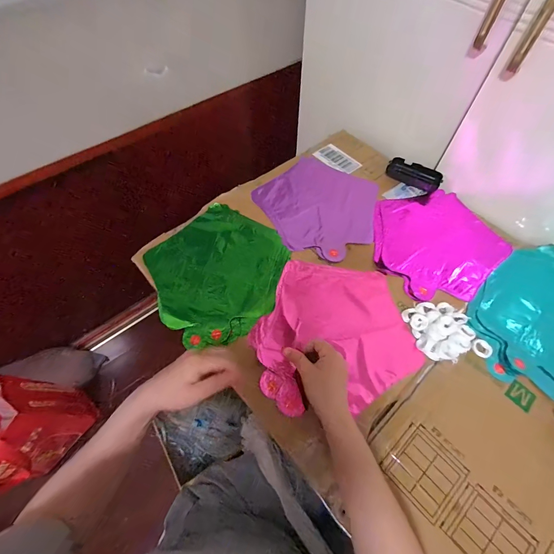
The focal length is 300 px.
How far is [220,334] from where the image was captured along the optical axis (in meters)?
0.463

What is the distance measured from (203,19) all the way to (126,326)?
1125 millimetres

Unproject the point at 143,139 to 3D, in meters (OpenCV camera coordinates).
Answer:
(-0.349, -0.361, 0.788)

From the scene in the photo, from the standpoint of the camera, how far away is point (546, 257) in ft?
1.784

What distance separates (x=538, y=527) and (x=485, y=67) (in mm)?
658

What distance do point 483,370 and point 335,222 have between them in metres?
0.336

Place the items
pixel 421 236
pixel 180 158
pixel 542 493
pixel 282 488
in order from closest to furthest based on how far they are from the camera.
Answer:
pixel 542 493 → pixel 282 488 → pixel 421 236 → pixel 180 158

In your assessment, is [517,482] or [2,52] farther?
[2,52]

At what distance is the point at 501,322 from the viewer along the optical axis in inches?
19.01

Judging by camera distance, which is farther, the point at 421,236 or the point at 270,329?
the point at 421,236

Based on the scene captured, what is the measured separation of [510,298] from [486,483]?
290mm

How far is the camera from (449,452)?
15.54 inches

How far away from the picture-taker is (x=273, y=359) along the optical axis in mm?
447

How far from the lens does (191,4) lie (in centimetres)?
67.9

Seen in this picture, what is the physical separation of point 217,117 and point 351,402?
83.4cm

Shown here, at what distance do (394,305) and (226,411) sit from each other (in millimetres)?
618

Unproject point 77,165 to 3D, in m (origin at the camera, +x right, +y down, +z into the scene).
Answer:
(-0.479, -0.269, 0.723)

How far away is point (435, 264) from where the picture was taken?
53.1 cm

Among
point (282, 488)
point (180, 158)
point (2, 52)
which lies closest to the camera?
point (282, 488)

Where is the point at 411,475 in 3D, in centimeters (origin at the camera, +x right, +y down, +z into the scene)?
(17.0, 25.2, 38.2)

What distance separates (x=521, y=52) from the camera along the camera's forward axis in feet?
1.370

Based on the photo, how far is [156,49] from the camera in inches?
28.29

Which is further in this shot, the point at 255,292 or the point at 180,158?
the point at 180,158
